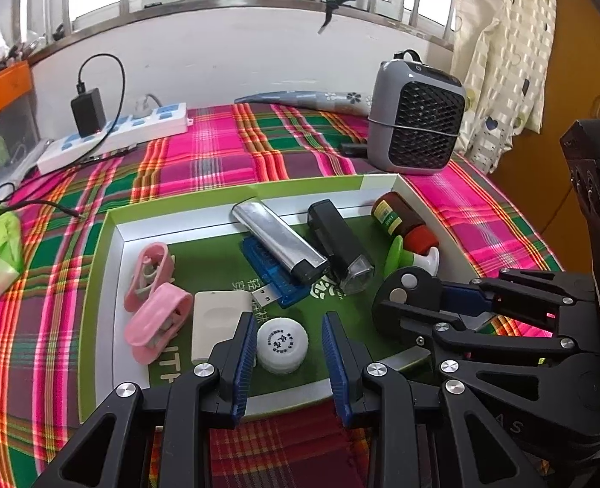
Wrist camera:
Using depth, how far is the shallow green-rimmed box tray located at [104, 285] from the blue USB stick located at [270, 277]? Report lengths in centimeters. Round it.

11

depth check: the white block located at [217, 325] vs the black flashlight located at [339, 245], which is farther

black flashlight

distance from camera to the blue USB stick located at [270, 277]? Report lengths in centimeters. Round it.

15

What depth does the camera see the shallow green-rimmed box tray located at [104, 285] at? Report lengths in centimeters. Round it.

13

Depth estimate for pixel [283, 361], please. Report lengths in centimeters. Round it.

12

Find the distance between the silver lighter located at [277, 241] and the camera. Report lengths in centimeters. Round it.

16

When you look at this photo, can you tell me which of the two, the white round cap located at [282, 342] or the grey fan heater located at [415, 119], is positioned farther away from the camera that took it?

grey fan heater

